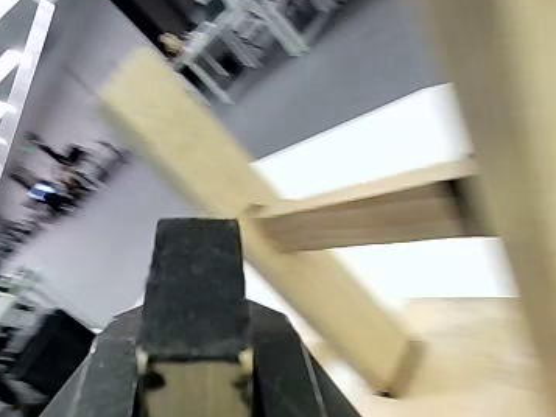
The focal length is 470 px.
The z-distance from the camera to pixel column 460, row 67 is 118 mm.
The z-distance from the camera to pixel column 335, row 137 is 605 mm.
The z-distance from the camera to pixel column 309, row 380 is 66 mm.
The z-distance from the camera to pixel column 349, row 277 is 253 mm.
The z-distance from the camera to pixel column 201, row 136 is 229 mm.
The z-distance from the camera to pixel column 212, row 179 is 226 mm.
